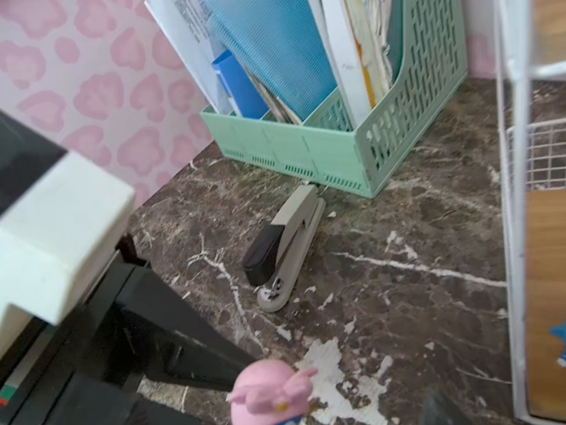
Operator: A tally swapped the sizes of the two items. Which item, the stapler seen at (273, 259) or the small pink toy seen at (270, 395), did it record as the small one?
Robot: the stapler
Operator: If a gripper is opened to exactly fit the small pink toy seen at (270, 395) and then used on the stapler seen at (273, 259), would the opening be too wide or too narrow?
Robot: too narrow
